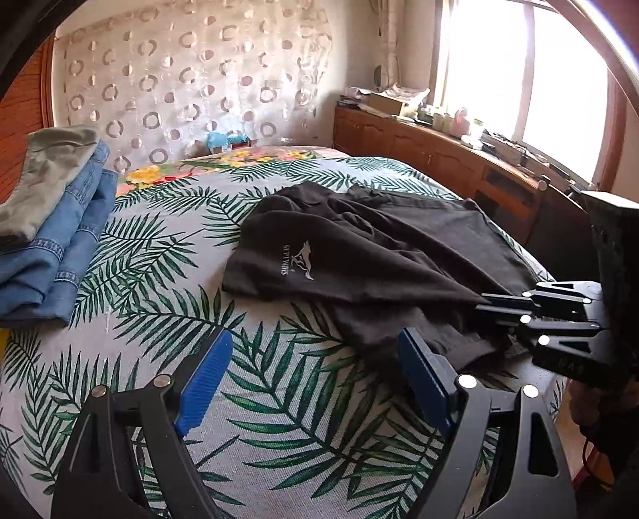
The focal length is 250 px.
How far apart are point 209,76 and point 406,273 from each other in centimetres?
202.8

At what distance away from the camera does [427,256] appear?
0.719 feet

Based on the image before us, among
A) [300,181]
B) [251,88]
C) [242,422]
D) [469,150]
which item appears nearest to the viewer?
[242,422]

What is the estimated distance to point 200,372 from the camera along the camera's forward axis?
7.8 centimetres

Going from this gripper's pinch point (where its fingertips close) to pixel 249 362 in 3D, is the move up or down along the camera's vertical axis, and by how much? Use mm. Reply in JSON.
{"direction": "down", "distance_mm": 23}

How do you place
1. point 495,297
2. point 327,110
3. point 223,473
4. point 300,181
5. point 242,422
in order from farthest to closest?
1. point 327,110
2. point 300,181
3. point 495,297
4. point 242,422
5. point 223,473

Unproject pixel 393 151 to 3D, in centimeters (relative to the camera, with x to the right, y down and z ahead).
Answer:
(56.8, -84.0, 155.8)

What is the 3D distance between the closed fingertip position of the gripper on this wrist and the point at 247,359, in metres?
0.049

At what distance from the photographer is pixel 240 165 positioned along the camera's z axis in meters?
1.091

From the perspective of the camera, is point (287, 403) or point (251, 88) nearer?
point (287, 403)

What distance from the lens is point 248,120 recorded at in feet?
5.562

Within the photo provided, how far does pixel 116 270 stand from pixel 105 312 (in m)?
0.053

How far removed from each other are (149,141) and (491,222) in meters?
2.107

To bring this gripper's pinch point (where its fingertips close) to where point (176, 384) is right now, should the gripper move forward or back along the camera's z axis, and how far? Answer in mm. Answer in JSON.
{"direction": "back", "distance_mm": 62}

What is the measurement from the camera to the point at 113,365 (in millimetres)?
122

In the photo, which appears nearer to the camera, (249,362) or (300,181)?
(249,362)

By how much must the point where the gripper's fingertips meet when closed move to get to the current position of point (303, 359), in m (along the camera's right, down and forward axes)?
(-0.006, 0.022, 0.019)

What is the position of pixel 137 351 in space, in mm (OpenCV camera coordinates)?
(-123, 57, 135)

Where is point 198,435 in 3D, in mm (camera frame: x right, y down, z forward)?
(-64, 92, 104)

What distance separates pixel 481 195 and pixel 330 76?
161.0cm

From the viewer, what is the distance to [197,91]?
1355 millimetres

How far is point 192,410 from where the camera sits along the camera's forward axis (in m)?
0.065

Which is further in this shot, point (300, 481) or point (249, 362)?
point (249, 362)

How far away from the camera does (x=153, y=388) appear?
0.207 feet

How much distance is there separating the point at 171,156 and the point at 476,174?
2.122 m

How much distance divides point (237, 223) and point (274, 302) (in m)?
0.115

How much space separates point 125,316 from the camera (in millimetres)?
153
